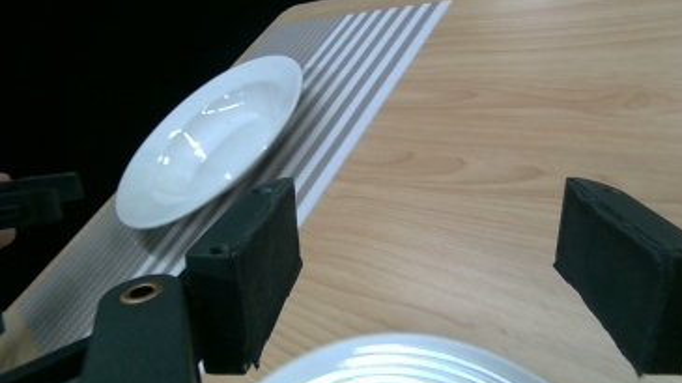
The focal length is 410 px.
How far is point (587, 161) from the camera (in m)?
0.221
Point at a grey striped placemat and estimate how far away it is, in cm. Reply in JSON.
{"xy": [365, 68], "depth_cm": 39.2}
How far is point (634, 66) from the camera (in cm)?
24.7
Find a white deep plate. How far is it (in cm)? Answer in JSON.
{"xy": [210, 142], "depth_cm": 42.7}
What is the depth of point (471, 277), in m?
0.209
